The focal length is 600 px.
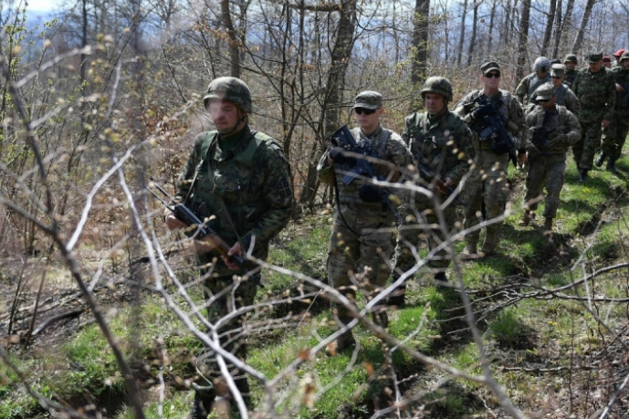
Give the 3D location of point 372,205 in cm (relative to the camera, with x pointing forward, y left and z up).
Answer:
(547, -53, 3)

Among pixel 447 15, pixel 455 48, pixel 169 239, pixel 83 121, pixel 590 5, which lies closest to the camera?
pixel 169 239

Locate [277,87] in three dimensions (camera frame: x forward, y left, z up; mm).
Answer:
(9026, 543, 1825)

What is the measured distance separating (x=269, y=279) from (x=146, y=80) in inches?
145

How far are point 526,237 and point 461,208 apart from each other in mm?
1492

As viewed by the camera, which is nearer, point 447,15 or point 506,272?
point 506,272

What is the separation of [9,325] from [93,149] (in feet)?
7.58

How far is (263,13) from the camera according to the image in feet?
27.9

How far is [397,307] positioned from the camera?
250 inches

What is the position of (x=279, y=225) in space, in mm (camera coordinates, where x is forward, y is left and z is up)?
(4620, 265, -127)

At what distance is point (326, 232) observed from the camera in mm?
8900

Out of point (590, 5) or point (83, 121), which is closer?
point (83, 121)

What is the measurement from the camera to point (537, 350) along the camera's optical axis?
205 inches

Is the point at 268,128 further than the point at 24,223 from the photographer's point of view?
Yes

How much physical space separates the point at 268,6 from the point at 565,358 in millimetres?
6171

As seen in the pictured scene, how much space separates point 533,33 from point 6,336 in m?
20.2

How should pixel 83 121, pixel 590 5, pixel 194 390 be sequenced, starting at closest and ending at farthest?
pixel 194 390
pixel 83 121
pixel 590 5

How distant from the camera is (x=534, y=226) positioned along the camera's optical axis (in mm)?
8387

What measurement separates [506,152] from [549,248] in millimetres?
1547

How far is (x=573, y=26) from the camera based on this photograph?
19.8 m

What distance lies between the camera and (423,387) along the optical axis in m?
5.01

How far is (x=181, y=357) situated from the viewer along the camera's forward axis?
555 cm

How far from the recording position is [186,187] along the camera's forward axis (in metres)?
4.87
